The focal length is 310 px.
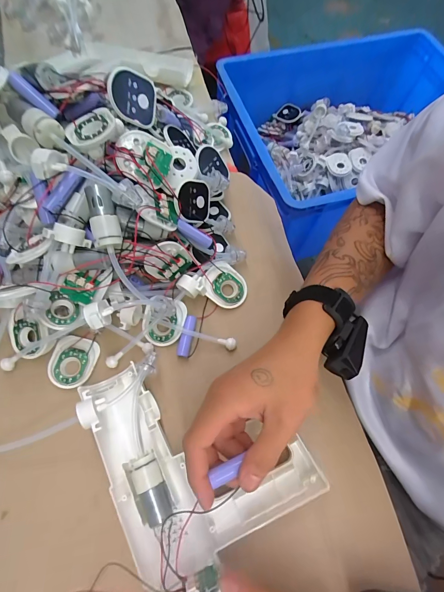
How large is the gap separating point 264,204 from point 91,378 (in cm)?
34.8

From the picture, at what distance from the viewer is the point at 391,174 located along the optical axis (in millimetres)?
318

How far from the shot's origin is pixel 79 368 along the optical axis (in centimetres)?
35.6

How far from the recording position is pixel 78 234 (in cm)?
29.2

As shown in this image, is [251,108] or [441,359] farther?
[251,108]

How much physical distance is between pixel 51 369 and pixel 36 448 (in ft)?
0.262

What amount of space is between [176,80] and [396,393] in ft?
1.868

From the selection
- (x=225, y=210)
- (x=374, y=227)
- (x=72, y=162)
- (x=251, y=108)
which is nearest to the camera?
(x=72, y=162)

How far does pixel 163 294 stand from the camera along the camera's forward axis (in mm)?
375

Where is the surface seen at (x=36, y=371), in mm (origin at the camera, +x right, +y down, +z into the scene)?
(-209, 85, 352)

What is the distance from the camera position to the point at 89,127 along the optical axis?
11.91 inches

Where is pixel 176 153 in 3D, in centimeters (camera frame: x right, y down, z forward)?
(-5.2, -16.4, 35.8)

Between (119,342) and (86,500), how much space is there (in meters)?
0.160

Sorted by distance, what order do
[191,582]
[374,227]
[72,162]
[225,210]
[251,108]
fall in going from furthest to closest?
[251,108] > [225,210] > [374,227] > [72,162] > [191,582]

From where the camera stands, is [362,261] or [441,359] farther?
[362,261]

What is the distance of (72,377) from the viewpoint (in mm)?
349

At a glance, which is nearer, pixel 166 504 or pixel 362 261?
pixel 166 504

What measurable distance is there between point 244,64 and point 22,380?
73.9 cm

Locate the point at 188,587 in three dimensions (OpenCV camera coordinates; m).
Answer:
(-0.028, 0.237, 0.254)

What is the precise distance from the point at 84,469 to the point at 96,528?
0.171ft

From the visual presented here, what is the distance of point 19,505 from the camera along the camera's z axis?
0.300m

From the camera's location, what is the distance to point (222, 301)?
38.2 centimetres

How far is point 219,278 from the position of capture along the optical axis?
1.261 feet
